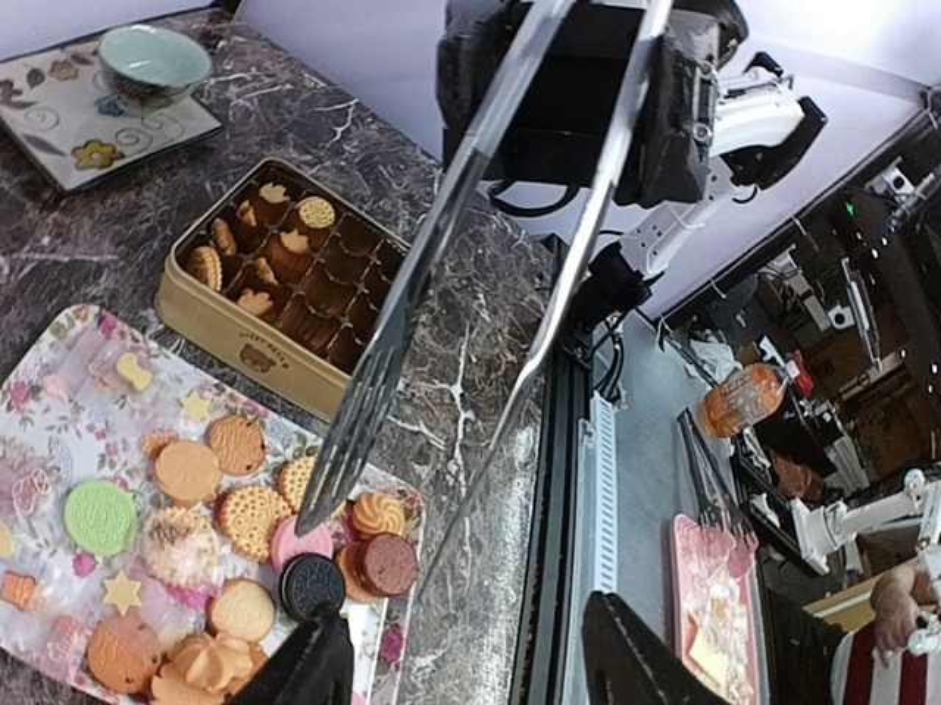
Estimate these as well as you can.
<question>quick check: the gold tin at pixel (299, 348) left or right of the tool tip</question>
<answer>Looks like left.</answer>
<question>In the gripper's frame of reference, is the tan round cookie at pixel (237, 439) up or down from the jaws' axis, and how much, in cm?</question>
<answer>Shift 8.8 centimeters down.</answer>
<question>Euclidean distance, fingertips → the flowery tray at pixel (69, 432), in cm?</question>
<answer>It measures 27.5 centimeters.</answer>
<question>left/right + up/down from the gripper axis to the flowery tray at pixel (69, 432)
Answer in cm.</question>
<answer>The gripper should go 23.4 centimeters left and 5.2 centimeters down.</answer>
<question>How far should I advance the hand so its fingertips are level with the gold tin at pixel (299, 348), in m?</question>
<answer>0.233 meters.</answer>
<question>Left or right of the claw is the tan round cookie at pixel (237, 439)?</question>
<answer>Left, that's it.</answer>
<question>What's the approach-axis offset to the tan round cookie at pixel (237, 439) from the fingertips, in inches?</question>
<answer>Close to 7.6 inches.</answer>
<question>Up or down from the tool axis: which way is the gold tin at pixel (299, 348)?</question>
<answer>To aim directly at the gold tin at pixel (299, 348), the end effector must shift, in its own frame, down.</answer>
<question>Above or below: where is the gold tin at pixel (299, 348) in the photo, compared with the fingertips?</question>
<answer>In the photo, the gold tin at pixel (299, 348) is above the fingertips.</answer>
